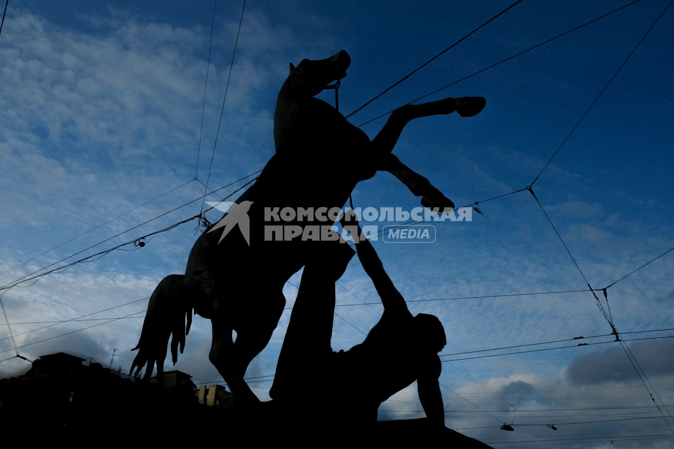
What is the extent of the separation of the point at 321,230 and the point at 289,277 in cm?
50

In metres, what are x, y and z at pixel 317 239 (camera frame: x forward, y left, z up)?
(3.82, 0.16, -0.12)

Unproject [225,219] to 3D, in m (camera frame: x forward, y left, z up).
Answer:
(3.88, 0.93, 0.05)

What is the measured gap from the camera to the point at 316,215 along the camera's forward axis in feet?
12.4

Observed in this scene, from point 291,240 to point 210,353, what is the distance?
1.07m

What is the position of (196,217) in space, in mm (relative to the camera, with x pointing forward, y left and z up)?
(10750, 3254, 158)

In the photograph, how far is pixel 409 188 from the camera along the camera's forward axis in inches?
136

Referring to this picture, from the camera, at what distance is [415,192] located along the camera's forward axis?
133 inches

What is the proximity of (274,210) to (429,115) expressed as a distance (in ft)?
4.70

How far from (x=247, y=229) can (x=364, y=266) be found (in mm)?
990

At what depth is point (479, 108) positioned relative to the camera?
3.29 meters

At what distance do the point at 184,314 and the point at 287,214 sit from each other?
1.25 meters

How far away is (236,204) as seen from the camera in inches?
153

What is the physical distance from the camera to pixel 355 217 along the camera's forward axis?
3.85m

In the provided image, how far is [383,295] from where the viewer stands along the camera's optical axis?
3.59m

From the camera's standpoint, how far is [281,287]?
390 cm

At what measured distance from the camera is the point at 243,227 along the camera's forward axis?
3752 millimetres
